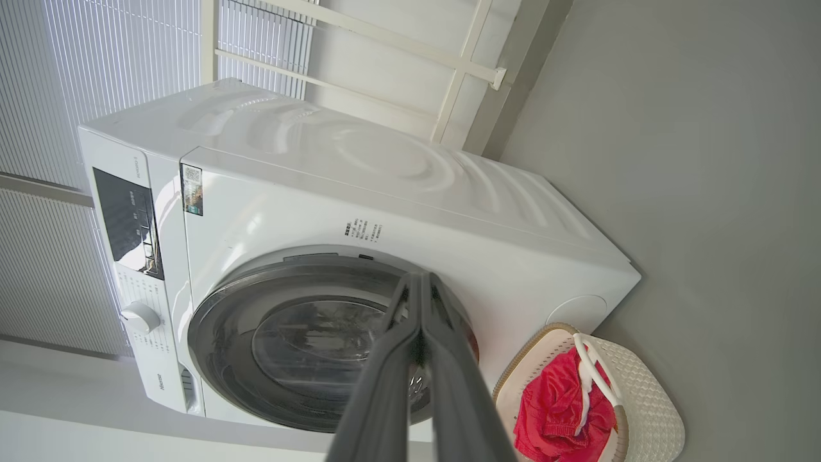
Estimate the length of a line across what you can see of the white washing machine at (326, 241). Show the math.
True size ≈ 96.4 cm
Edge pixels: (119, 300), (544, 180)
Apparent size = sqrt((544 - 119)^2 + (300 - 180)^2) = 442 px
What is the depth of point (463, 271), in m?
0.484
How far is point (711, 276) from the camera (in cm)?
43.3
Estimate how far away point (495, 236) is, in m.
0.462
